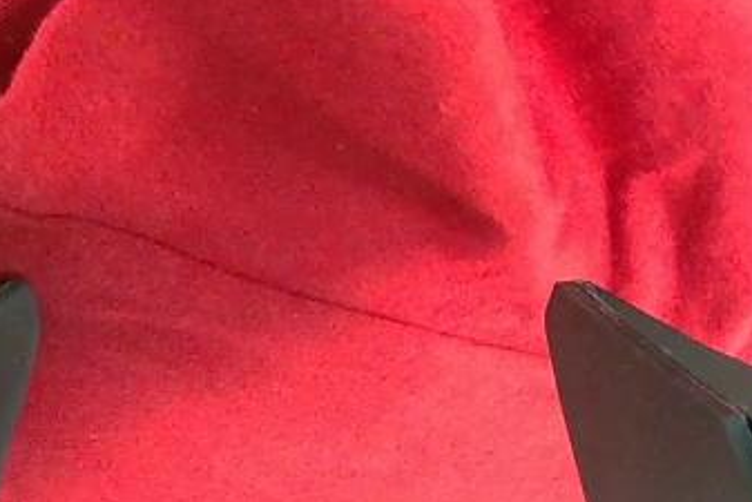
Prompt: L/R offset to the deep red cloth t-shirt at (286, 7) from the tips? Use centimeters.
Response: right: 0.1

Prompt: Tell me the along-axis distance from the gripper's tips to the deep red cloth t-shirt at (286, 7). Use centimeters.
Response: 1.9

